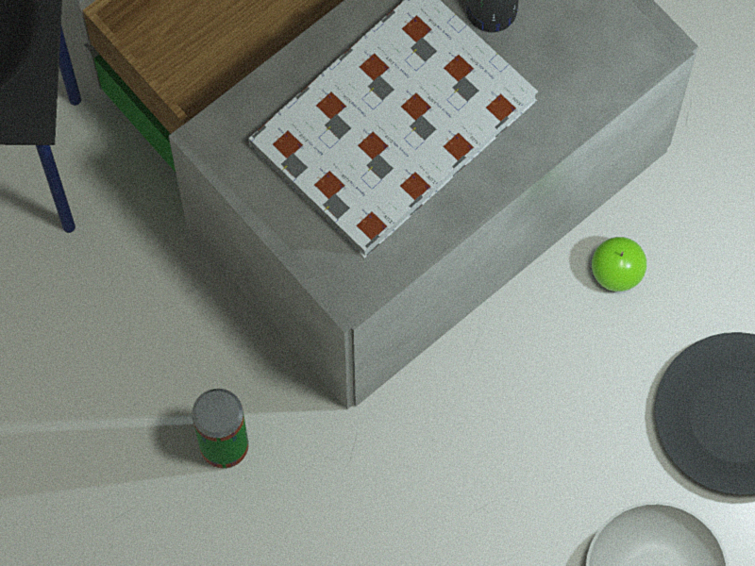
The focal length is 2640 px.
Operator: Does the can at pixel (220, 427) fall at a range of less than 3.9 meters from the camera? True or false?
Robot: true
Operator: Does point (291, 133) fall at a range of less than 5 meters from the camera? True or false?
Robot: true
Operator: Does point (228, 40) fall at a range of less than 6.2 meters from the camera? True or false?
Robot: true
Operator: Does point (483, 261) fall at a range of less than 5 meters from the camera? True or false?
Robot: true
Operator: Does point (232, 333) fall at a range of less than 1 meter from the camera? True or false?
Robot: false
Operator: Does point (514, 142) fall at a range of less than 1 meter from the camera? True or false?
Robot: false
